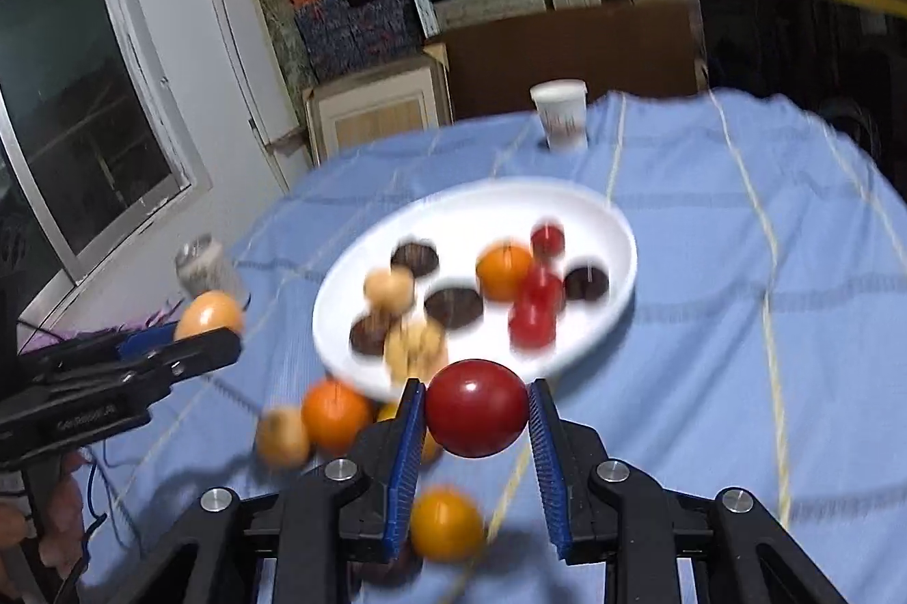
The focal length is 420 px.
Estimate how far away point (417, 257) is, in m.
0.359
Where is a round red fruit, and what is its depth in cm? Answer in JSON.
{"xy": [476, 418], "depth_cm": 11.3}
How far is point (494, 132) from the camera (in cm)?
64.3
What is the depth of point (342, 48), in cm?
147.4
